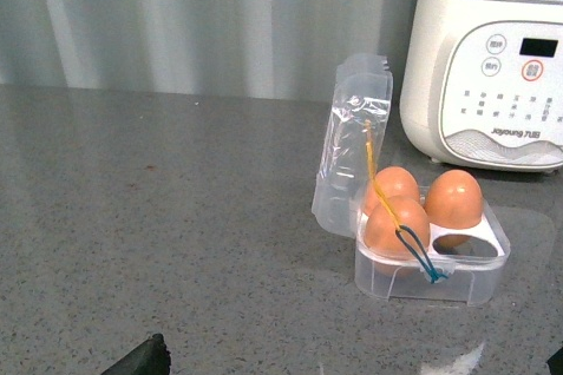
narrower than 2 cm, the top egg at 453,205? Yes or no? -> no
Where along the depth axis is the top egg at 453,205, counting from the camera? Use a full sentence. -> The depth of the top egg at 453,205 is 33.2 cm.
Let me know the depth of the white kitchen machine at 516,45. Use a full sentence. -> From where the picture was taken, the white kitchen machine at 516,45 is about 41.8 cm away.
